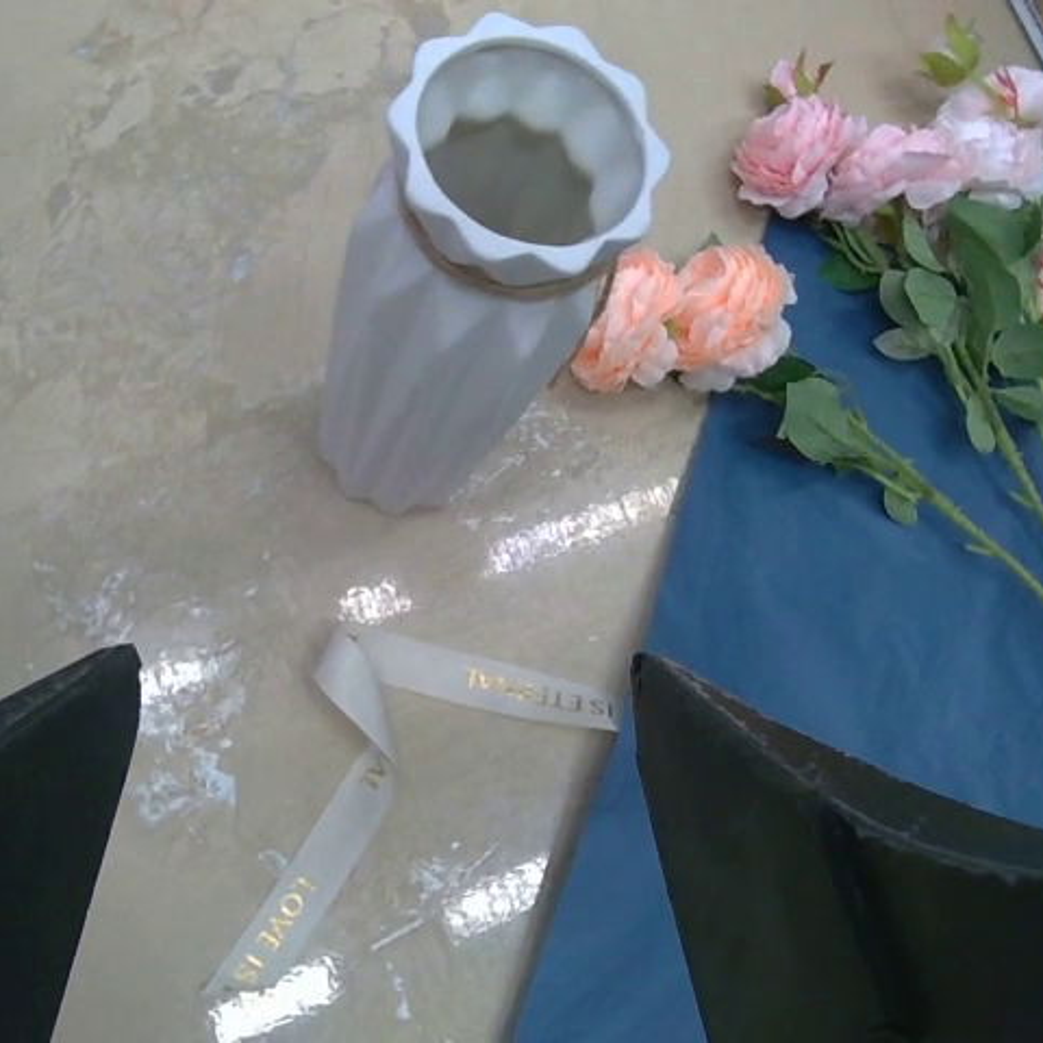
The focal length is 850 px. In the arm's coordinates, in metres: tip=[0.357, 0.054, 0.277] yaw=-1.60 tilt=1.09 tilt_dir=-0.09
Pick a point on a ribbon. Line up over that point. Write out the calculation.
Ribbon: at (363, 661)
Spot straight below the gripper: (333, 714)
Offset right in the image ≈ 0.012 m
Offset up in the image ≈ 0.022 m
Image right, in the arm's axes = (cos(yaw), sin(yaw)) = (cos(-1.60), sin(-1.60)) = (-0.029, -1.000)
Image up, in the arm's axes = (-sin(yaw), cos(yaw)) = (1.000, -0.029)
Move = offset right · image right + offset up · image up = 0.012 · (-0.029, -1.000) + 0.022 · (1.000, -0.029) = (0.022, -0.013) m
New position = tip + move = (0.357, 0.054) + (0.022, -0.013) = (0.379, 0.041) m
Length of the move = √(0.022² + (-0.013)²) = 0.026 m
Lined up already (within 0.02 m)? 0.026 ≥ 0.02, so no
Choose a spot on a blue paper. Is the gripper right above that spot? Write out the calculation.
Blue paper: at (889, 642)
Spot straight below the gripper: (333, 714)
Offset right in the image ≈ 0.300 m
Offset up in the image ≈ 0.041 m
Image right, in the arm's axes = (cos(yaw), sin(yaw)) = (cos(-1.60), sin(-1.60)) = (-0.029, -1.000)
Image up, in the arm's axes = (-sin(yaw), cos(yaw)) = (1.000, -0.029)
Move = offset right · image right + offset up · image up = 0.300 · (-0.029, -1.000) + 0.041 · (1.000, -0.029) = (0.032, -0.301) m
New position = tip + move = (0.357, 0.054) + (0.032, -0.301) = (0.389, -0.247) m
Length of the move = √(0.032² + (-0.301)²) = 0.303 m
Lined up (within 0.02 m)? 0.303 ≥ 0.02, so no
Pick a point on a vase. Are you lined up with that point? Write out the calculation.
Vase: at (509, 200)
Spot straight below the gripper: (333, 714)
Offset right in the image ≈ 0.042 m
Offset up in the image ≈ 0.146 m
Image right, in the arm's axes = (cos(yaw), sin(yaw)) = (cos(-1.60), sin(-1.60)) = (-0.029, -1.000)
Image up, in the arm's axes = (-sin(yaw), cos(yaw)) = (1.000, -0.029)
Move = offset right · image right + offset up · image up = 0.042 · (-0.029, -1.000) + 0.146 · (1.000, -0.029) = (0.145, -0.046) m
New position = tip + move = (0.357, 0.054) + (0.145, -0.046) = (0.502, 0.008) m
Length of the move = √(0.145² + (-0.046)²) = 0.152 m
Lined up (within 0.02 m)? 0.152 ≥ 0.02, so no
